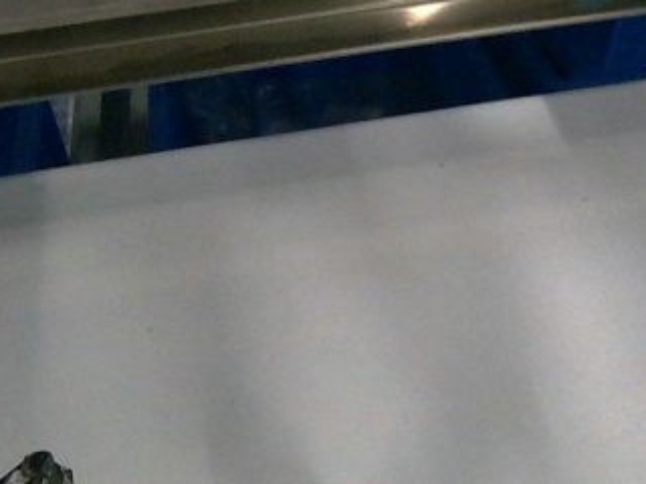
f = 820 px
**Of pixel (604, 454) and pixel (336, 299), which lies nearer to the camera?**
Pixel (604, 454)

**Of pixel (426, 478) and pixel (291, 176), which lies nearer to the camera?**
Pixel (426, 478)

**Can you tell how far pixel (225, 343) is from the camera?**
Around 0.352m

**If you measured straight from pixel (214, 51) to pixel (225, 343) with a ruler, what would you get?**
Around 0.124m

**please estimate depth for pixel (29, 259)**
Around 0.385m

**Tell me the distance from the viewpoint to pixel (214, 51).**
Around 0.344m

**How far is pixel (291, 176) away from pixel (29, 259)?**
Around 0.132m

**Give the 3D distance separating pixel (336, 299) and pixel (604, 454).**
Around 0.130m

